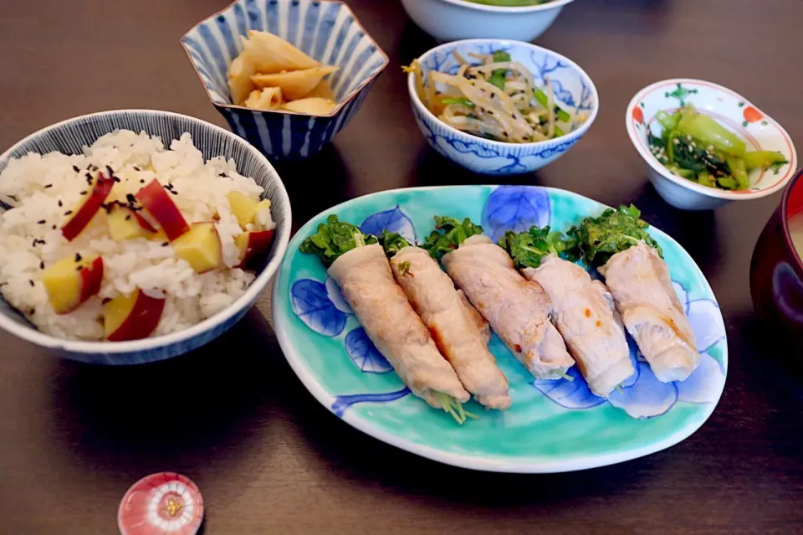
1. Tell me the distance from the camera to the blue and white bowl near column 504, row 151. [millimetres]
470 mm
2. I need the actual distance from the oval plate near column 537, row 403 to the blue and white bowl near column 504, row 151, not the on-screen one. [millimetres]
153 mm
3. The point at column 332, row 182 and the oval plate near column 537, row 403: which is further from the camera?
The point at column 332, row 182
